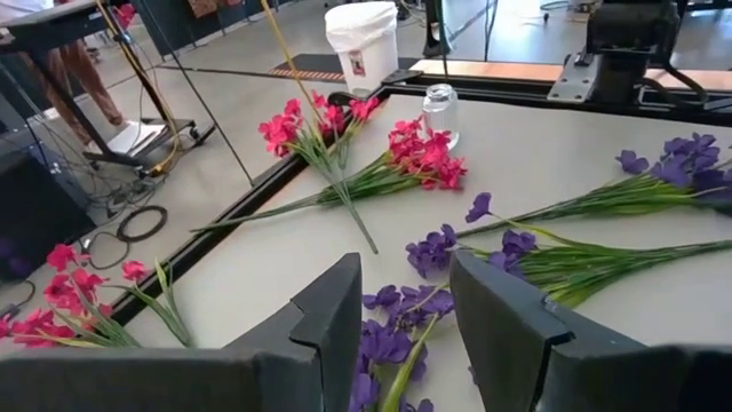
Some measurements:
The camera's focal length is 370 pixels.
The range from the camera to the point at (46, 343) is 13.6 in.
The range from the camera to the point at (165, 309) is 15.1 in.
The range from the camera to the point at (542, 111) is 21.5 in.
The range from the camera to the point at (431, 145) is 18.5 in.
